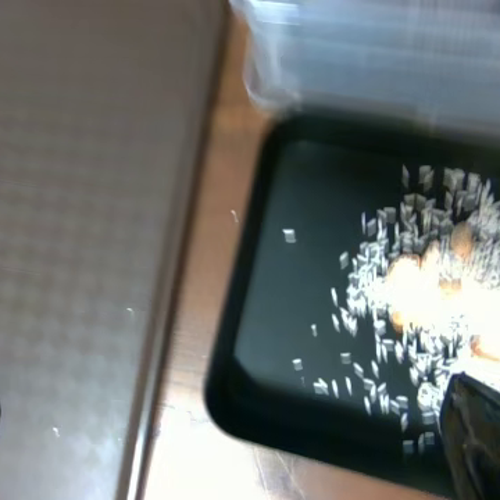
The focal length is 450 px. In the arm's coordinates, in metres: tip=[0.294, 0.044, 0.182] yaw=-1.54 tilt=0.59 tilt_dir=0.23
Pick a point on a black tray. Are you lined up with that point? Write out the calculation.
Black tray: pixel (327, 178)
Where the gripper would land: (253, 349)
Error right in the image ≈ 0.046 m
Error up in the image ≈ 0.106 m
Image right, in the arm's axes = (cos(yaw), sin(yaw)) = (cos(-1.54), sin(-1.54)) = (0.031, -1.000)
Image up, in the arm's axes = (-sin(yaw), cos(yaw)) = (1.000, 0.031)
Move = error right * image right + error up * image up = 0.046 * (0.031, -1.000) + 0.106 * (1.000, 0.031) = (0.107, -0.043) m
New position = tip + move = (0.294, 0.044) + (0.107, -0.043) = (0.401, 0.001) m
Distance to move = sqrt(0.107^2 + (-0.043)^2) = 0.115 m
Lined up (within 0.02 m)? 0.115 >= 0.02, so no
